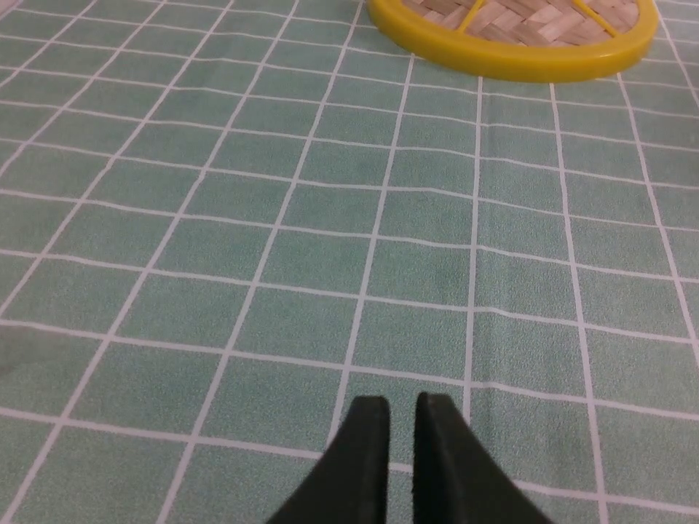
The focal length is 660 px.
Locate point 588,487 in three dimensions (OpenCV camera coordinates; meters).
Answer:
(0.084, 0.079, 0.228)

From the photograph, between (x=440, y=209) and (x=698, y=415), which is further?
(x=440, y=209)

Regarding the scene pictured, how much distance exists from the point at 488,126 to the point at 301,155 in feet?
0.38

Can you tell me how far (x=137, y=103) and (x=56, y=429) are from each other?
221 mm

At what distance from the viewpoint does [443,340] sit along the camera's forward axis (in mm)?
274

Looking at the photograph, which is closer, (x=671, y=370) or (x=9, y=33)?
(x=671, y=370)

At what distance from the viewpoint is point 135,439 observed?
236 mm

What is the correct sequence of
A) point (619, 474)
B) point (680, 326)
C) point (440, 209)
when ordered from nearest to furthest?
1. point (619, 474)
2. point (680, 326)
3. point (440, 209)

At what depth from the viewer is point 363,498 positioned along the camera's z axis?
0.08 meters

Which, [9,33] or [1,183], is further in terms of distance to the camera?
[9,33]

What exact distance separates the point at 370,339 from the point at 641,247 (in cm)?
14.9

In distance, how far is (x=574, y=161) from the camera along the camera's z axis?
0.37 meters

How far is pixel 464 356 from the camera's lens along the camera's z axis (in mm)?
268

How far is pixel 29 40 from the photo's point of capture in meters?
0.45

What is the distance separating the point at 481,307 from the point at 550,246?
5.8 cm

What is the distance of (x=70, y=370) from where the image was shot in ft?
0.84

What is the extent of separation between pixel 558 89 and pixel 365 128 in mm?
139

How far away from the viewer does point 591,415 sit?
25.0 centimetres

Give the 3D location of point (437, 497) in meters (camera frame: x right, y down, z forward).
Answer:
(0.012, 0.032, 0.090)

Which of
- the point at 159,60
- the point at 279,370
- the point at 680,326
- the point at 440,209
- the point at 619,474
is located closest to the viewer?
the point at 619,474

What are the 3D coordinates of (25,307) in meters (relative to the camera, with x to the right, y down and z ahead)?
(-0.134, 0.019, 0.279)

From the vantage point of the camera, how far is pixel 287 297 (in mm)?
288

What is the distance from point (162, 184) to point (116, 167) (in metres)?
0.03
